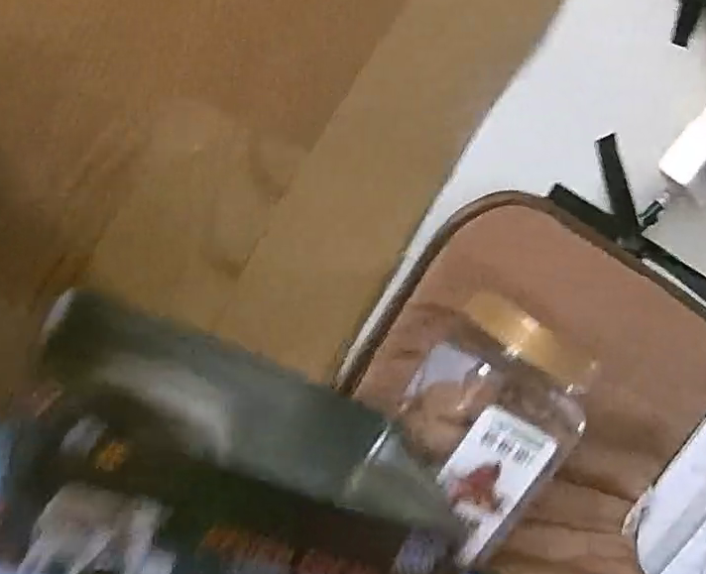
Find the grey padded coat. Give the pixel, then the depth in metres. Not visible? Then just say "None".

None

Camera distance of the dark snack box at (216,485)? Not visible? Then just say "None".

The dark snack box at (216,485) sits about 0.267 m away.

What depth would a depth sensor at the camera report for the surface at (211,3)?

0.359 m from the camera.

